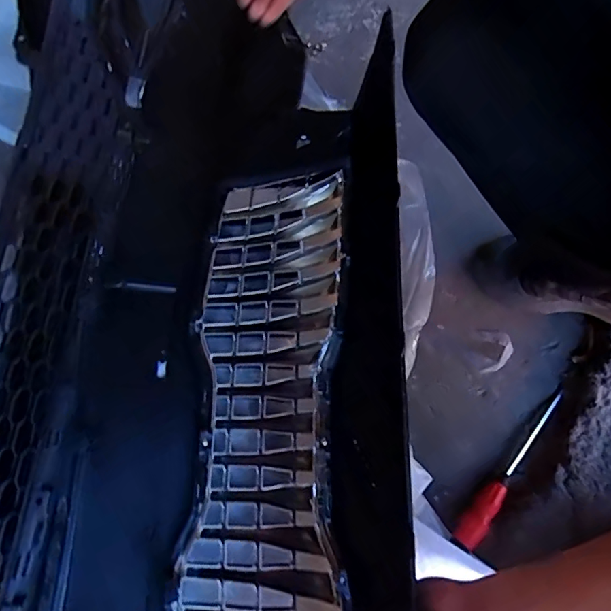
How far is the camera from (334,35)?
80.3 cm

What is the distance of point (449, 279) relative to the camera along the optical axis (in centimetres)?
69.0

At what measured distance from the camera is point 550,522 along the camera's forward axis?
22.54 inches

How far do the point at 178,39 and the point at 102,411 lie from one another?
50.3cm

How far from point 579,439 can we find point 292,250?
1.425 ft

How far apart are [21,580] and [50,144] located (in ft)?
1.63

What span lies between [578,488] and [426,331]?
0.847ft

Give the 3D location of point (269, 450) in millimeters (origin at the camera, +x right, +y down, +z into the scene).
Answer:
(-42, 170, 571)

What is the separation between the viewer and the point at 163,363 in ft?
2.06

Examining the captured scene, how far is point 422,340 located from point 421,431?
11.8 cm

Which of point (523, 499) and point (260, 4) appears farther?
point (523, 499)

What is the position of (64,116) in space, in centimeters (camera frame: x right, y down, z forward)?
(-30.2, -23.7, 60.9)

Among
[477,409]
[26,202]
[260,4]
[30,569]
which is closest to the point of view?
[260,4]

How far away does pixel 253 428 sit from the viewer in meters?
0.58

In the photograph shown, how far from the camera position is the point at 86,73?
2.028 ft

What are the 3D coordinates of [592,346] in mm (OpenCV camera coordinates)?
(389, 56, 657)

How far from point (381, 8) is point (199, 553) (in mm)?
869

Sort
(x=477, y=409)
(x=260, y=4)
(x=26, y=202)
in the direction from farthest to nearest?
(x=477, y=409) > (x=26, y=202) > (x=260, y=4)

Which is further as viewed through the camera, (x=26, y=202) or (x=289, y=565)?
(x=26, y=202)

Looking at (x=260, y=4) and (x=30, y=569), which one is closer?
(x=260, y=4)

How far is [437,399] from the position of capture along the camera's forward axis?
642 millimetres

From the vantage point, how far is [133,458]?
1.955ft

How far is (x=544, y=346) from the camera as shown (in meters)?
0.67
